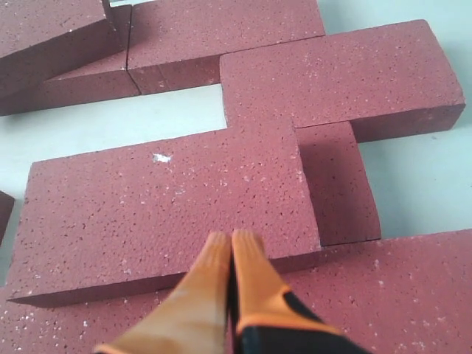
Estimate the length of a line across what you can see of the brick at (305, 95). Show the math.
Actual span ≈ 23.3 cm
Endpoints: (225, 109), (452, 71)
Apparent span = √((452 − 225)² + (109 − 71)²) = 230 px
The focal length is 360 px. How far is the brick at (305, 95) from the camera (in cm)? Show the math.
Distance from the camera = focal length × actual span ÷ apparent span = 360 × 23.3 ÷ 230 = 36.5 cm
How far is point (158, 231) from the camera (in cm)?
27.9
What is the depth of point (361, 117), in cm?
36.0
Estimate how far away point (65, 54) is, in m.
0.43
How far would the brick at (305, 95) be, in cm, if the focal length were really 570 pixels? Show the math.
Distance from the camera = focal length × actual span ÷ apparent span = 570 × 23.3 ÷ 230 = 57.7 cm
